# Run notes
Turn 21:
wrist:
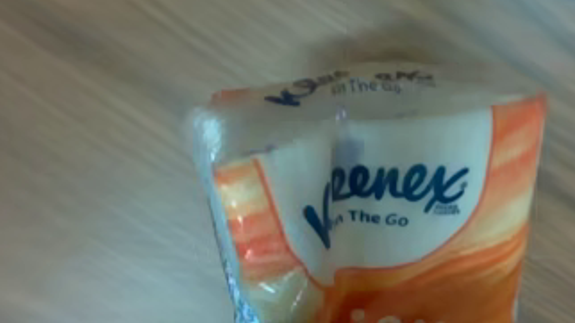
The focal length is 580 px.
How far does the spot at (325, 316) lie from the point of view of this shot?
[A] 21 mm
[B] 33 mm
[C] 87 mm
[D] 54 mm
[C]

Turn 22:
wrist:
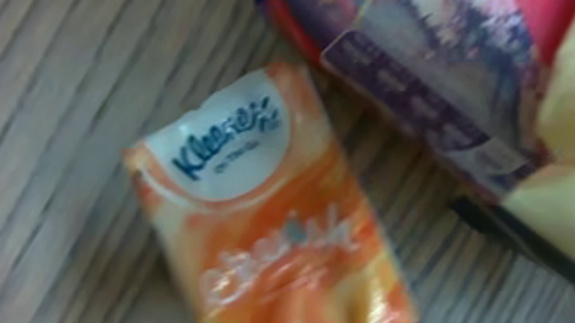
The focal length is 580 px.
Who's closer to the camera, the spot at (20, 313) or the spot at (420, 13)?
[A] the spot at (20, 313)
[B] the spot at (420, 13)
[B]

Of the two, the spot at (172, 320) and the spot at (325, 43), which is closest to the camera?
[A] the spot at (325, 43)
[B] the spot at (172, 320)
[A]

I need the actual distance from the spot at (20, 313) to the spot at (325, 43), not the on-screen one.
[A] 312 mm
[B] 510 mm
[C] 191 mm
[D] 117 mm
[D]

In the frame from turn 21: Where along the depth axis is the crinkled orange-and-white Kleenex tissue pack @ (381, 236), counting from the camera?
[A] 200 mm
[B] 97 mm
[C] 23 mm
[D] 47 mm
[B]

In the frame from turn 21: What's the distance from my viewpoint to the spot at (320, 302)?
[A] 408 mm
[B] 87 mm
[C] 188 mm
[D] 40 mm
[B]

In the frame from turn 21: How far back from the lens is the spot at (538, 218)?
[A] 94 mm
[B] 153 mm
[B]

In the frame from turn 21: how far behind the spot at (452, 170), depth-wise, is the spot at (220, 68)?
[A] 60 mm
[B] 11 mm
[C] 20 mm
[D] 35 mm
[A]

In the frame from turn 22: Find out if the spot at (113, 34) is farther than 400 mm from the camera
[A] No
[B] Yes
[A]

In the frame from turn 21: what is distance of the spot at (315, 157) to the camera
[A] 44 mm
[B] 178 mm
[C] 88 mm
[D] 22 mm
[C]

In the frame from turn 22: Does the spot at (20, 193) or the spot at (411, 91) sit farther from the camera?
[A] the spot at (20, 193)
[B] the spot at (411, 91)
[A]

